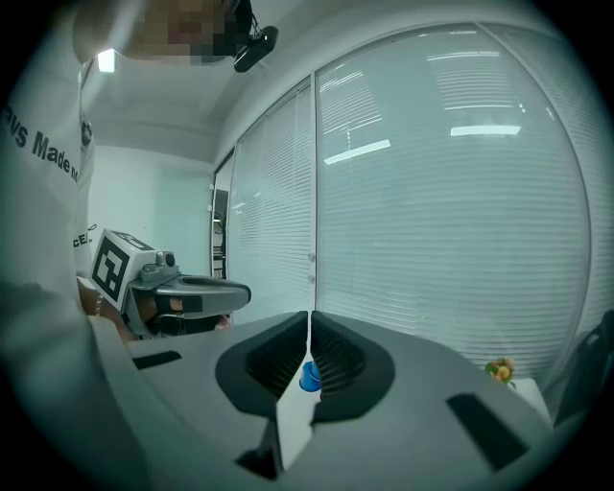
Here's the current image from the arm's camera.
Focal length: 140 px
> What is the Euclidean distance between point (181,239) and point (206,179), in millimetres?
1040 mm.
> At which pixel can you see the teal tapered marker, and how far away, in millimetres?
Teal tapered marker not found.
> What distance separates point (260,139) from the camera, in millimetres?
1031 mm.
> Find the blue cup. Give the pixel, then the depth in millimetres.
(309,377), 324 mm
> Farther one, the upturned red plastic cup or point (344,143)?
Not in the image.
